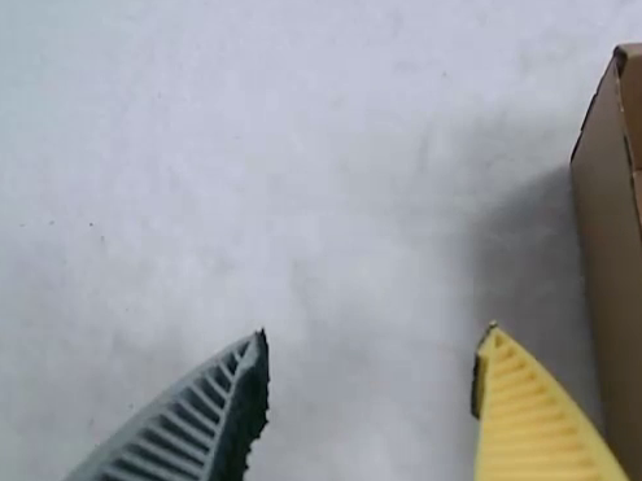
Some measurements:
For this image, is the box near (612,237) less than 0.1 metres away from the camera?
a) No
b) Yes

a) No

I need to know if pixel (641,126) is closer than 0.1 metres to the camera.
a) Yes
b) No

b) No

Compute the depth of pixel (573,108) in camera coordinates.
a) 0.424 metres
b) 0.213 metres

b) 0.213 metres

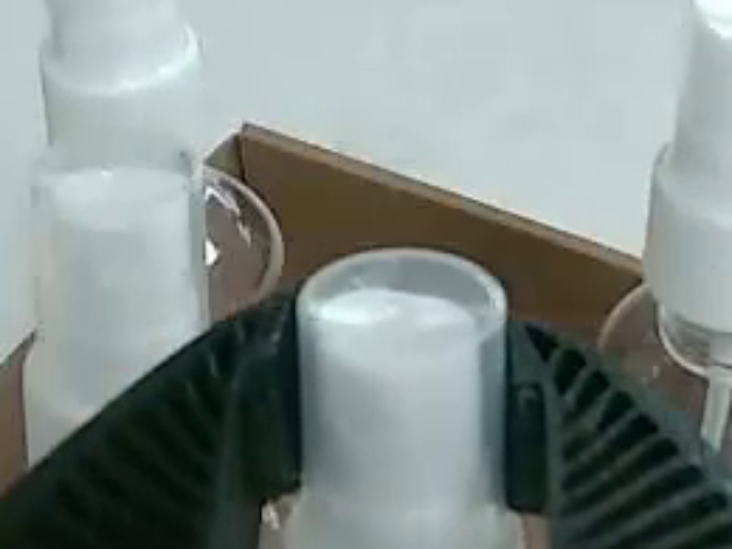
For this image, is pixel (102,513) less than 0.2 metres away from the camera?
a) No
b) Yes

b) Yes

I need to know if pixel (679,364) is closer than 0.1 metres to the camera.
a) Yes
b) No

b) No

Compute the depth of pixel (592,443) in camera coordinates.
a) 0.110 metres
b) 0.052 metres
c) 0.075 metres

a) 0.110 metres

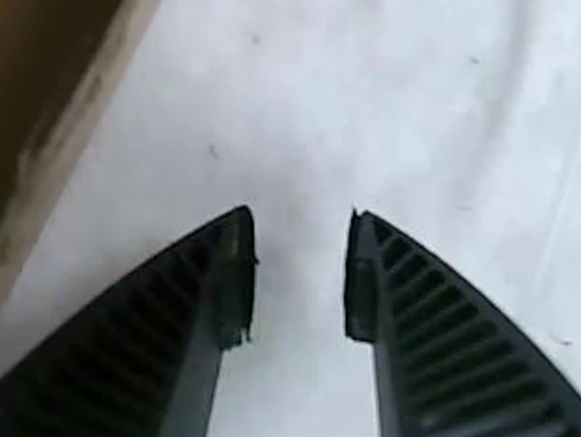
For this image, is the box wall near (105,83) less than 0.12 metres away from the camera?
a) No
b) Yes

a) No

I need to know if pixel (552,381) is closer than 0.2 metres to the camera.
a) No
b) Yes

b) Yes

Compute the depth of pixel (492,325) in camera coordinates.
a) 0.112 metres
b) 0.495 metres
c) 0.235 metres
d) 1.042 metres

a) 0.112 metres

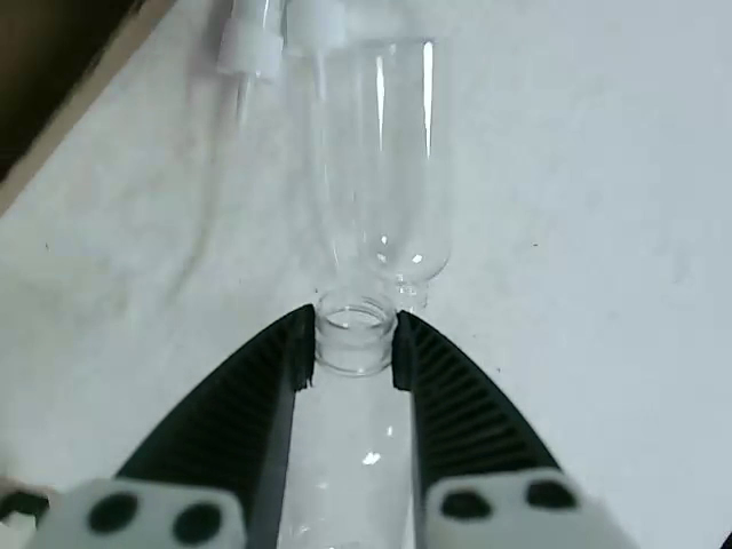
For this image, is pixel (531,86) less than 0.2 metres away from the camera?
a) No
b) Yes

a) No

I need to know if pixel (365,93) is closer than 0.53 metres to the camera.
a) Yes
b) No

a) Yes

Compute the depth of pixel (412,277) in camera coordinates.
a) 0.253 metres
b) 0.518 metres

a) 0.253 metres

